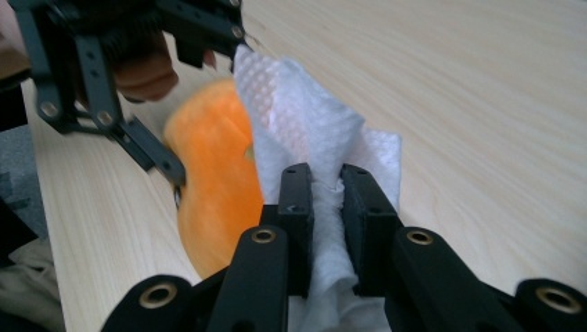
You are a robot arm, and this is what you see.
[request] Nearer to camera: pixel (320, 122), or pixel (583, 126)?
[reply] Of pixel (320, 122) and pixel (583, 126), the camera is closer to pixel (320, 122).
[request] What's the depth of pixel (537, 40) in this frame? Roughly is fine.
[reply] The camera's distance to pixel (537, 40) comes out to 32 centimetres.
[request] Tell me the distance from the viewpoint to pixel (248, 253). Roughly is fine.
[reply] From the viewpoint of this photo, pixel (248, 253) is 6 centimetres away.
[request] In this picture, how far from the camera is pixel (518, 181)? Roughly is fine.
[reply] From where the picture was taken, pixel (518, 181) is about 22 centimetres away.
[request] Compare pixel (139, 62) with pixel (456, 158): which one is closer to the camera?
[reply] For pixel (139, 62) versus pixel (456, 158), closer to the camera is pixel (139, 62).
[request] What's the straight distance from pixel (248, 253) over to pixel (139, 62)? Roughly is fine.
[reply] The direct distance between pixel (248, 253) and pixel (139, 62) works out to 18 centimetres.
